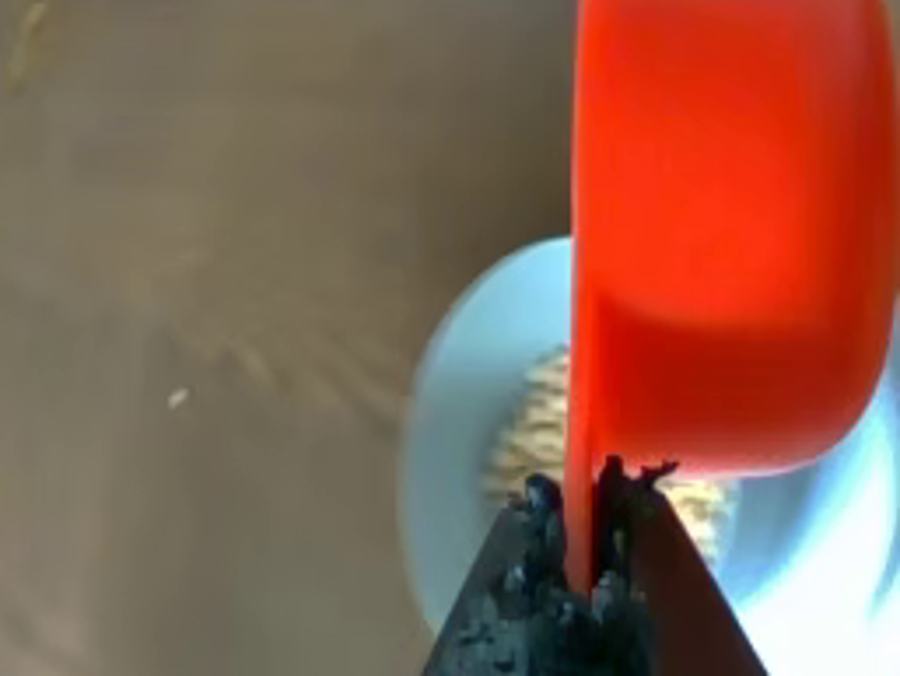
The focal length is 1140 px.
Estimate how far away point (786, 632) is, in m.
0.289
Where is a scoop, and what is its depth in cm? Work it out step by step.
Pixel: (740, 75)
Edges: (575, 238), (897, 247)
Span in the image = √((897 − 575)² + (247 − 238)²) = 322 px
Actual span ≈ 2.9 cm
Distance from the camera = focal length × actual span / span in the image = 1140 × 2.9 / 322 = 10.3 cm
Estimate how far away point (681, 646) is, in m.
0.068
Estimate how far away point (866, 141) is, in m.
0.097
